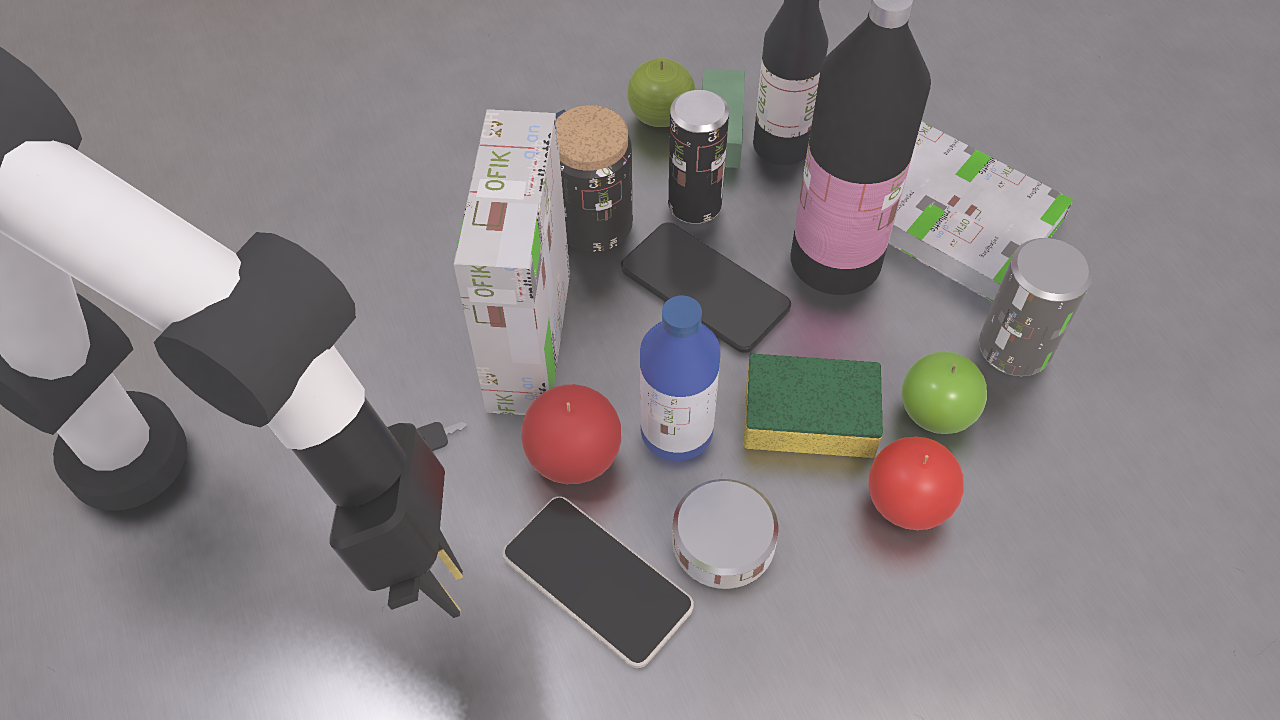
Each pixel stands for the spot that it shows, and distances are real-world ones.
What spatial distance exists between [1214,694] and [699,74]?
2.536 ft

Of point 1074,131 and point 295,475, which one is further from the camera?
point 1074,131

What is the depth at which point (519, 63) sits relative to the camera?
1.29 metres

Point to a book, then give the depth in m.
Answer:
(970,211), 1.130 m

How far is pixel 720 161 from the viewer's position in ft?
3.59

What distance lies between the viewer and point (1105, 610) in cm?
93.9

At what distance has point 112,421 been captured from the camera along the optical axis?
3.060 ft

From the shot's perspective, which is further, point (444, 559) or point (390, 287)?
point (390, 287)

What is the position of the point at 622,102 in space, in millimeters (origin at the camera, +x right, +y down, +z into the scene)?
(-19, -273, 1252)

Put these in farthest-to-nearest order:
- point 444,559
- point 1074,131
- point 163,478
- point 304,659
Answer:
point 1074,131
point 163,478
point 304,659
point 444,559

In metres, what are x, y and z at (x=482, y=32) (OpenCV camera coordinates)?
(-0.175, -0.364, 1.313)

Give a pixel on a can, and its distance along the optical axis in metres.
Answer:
(1034, 306), 0.974 metres

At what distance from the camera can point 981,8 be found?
1331mm

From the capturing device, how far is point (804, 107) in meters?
1.14

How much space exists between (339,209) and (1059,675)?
0.78m

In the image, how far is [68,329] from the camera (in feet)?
2.65

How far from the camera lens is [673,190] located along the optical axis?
44.57 inches

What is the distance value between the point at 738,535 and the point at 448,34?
689 millimetres

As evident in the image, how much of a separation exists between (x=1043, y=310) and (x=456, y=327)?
1.696 feet
